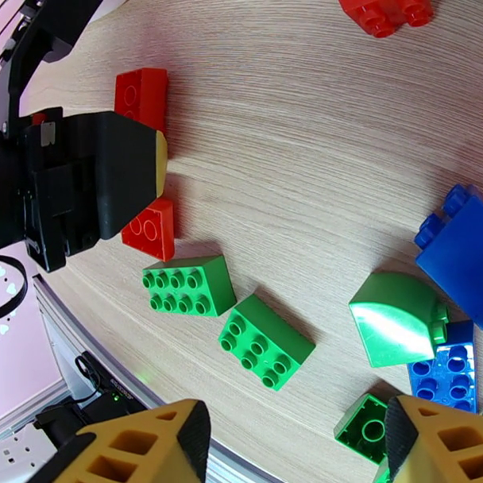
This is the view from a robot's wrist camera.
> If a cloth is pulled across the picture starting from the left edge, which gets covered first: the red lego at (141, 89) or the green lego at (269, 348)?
the red lego
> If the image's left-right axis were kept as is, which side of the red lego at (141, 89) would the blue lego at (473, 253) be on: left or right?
right
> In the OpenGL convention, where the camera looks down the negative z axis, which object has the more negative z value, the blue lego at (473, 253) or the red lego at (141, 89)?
the red lego
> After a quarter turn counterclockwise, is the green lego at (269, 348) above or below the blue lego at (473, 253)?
below
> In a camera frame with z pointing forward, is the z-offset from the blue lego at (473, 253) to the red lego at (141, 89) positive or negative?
positive
